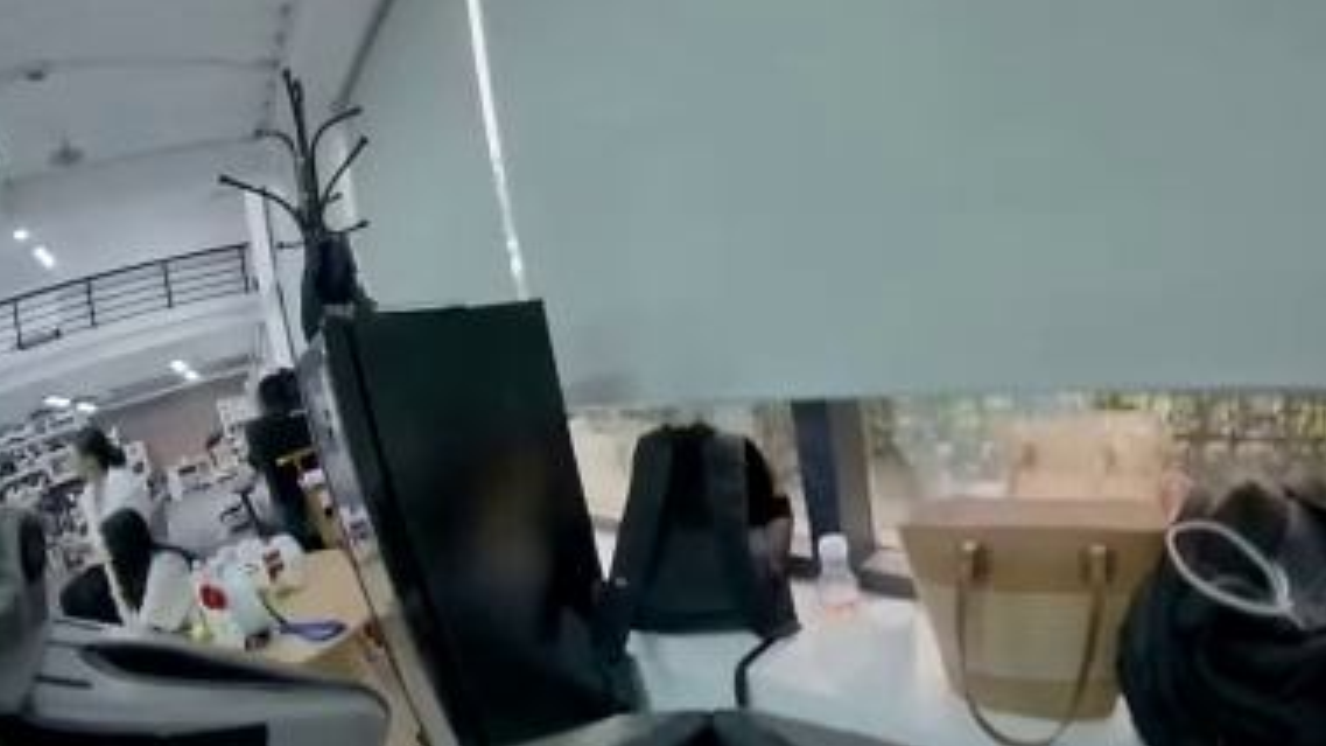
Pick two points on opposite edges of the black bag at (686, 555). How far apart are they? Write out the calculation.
True size ≈ 31.9 cm
Edge pixels: (618, 540), (788, 578)
Size in pixels = √((788 − 618)² + (578 − 540)²) = 174 px
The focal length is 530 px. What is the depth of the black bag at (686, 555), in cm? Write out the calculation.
Distance from the camera = focal length × true size / size in pixels = 530 × 31.9 / 174 = 97.2 cm
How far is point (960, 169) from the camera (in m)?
0.589
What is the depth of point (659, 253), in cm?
97.0
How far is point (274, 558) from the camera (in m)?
1.272
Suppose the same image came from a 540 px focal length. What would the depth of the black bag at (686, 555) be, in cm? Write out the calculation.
Distance from the camera = focal length × true size / size in pixels = 540 × 31.9 / 174 = 99.0 cm
